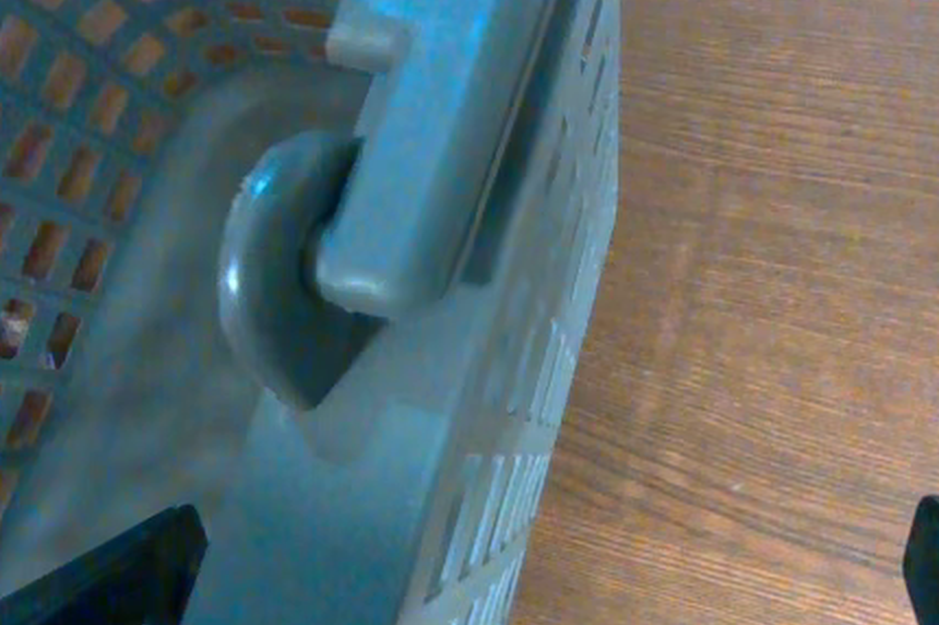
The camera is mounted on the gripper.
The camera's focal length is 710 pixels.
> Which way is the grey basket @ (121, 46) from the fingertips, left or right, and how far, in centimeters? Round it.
20 centimetres to the left
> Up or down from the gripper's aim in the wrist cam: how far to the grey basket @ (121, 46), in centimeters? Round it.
3 centimetres up
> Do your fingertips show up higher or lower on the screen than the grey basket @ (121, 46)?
lower
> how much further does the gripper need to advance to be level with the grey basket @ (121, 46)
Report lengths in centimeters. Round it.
27 centimetres
